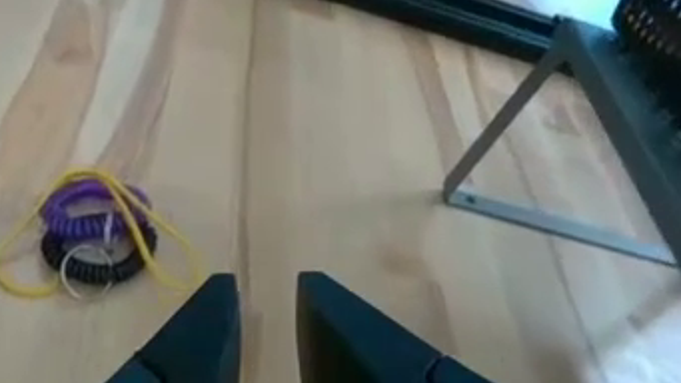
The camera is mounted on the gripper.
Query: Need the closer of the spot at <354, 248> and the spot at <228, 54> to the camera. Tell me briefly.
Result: The spot at <354, 248> is closer to the camera.
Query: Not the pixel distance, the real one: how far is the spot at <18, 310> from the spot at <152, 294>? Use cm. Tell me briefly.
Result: It comes to 6.2 cm.
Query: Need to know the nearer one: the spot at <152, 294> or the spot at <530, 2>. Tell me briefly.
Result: Pretty sure it's the spot at <152, 294>.
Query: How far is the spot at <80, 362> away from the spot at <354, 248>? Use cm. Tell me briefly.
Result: Just about 17.2 cm.
